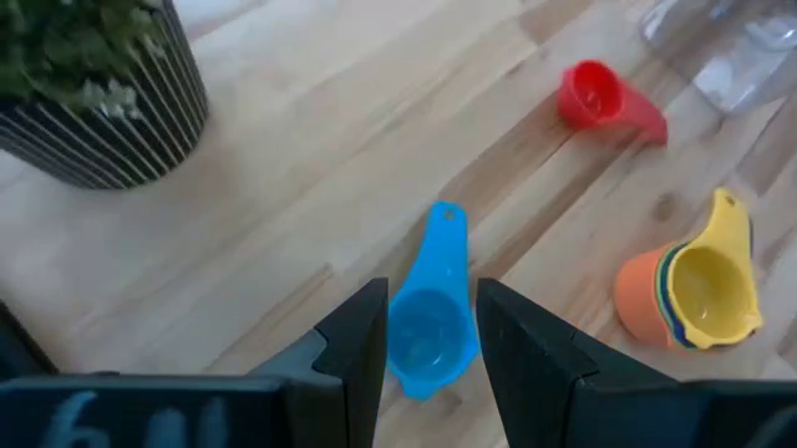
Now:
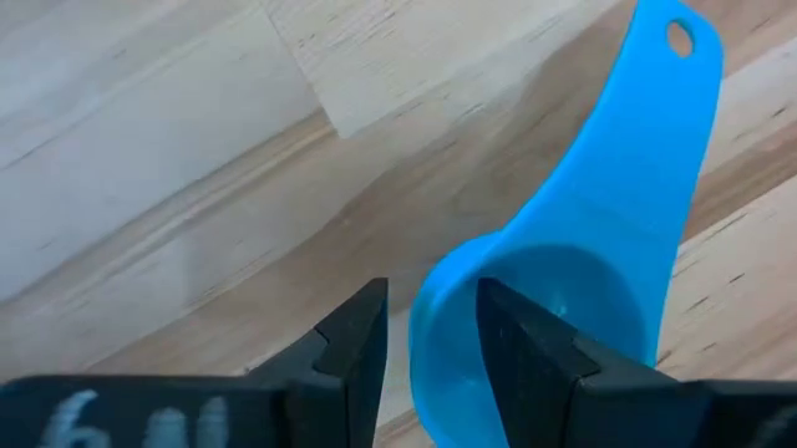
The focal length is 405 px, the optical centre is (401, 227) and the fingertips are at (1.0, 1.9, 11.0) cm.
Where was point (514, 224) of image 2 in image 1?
[407, 288]
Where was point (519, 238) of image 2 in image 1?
[409, 288]
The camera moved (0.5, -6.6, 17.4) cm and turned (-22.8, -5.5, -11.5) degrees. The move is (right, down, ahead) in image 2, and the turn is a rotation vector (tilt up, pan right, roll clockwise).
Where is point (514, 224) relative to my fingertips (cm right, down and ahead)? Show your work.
Match in image 1: (407, 288)
Lens distortion: small
With the camera's turn undone = (407, 288) rotated by (22.8, 5.5, 11.5) degrees = (451, 129)
Disparity in y = 129 − 224 = -95 px
Pixels from centre = 129 − 227 = -98 px
Depth = (focal length × move down − pixels from centre × move ahead) / disparity = (405 × (-6.6) − (-98) × 17.4) / (-95) = (-2673 − (-1705.2)) / (-95) = -967.8 / (-95) = 10.2 cm
Right of the camera = (x − centre x) × depth / focal length = (514 − 401) × 10.2 / 405 = 2.8 cm
Down from the camera = (y − centre y) × depth / focal length = (224 − 227) × 10.2 / 405 = -0.1 cm
Offset = (right, down, depth) − fingertips = (2.8, -0.1, 10.2) − (1.0, 1.9, 11.0) = (1.8, -2.0, -0.8) cm
Between the fingers? no
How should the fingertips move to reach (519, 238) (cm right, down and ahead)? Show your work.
Match in image 1: (409, 288)
Lens distortion: small
With the camera's turn undone = (409, 288) rotated by (22.8, 5.5, 11.5) degrees = (453, 130)
Disparity in y = 130 − 238 = -108 px
Pixels from centre = 130 − 227 = -97 px
Depth = (focal length × move down − pixels from centre × move ahead) / disparity = (405 × (-6.6) − (-97) × 17.4) / (-108) = (-2673 − (-1687.8)) / (-108) = -985.2 / (-108) = 9.1 cm
Right of the camera = (x − centre x) × depth / focal length = (519 − 401) × 9.1 / 405 = 2.7 cm
Down from the camera = (y − centre y) × depth / focal length = (238 − 227) × 9.1 / 405 = 0.2 cm
Offset = (right, down, depth) − fingertips = (2.7, 0.2, 9.1) − (1.0, 1.9, 11.0) = (1.7, -1.7, -1.9) cm
Between the fingers? no
